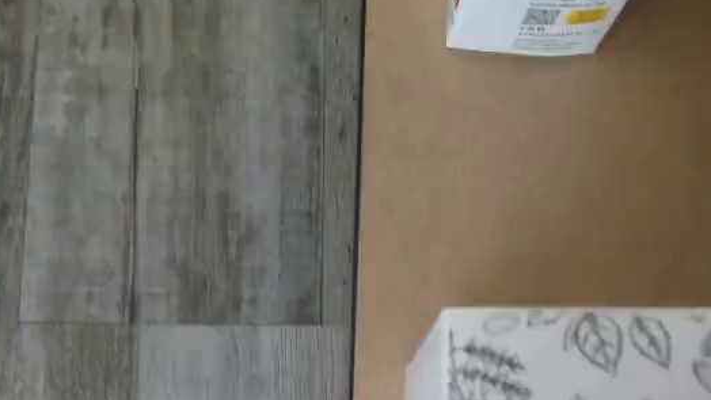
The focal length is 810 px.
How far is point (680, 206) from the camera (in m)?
0.316
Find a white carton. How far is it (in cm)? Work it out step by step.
Position in the image: (510, 11)
Edges: (449, 12), (619, 12)
Apparent size = 619 − 449 = 170 px
True size ≈ 5.9 cm
Distance = focal length × true size ÷ apparent size = 810 × 5.9 ÷ 170 = 28.1 cm
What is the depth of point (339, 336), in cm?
37.8
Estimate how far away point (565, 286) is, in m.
0.310
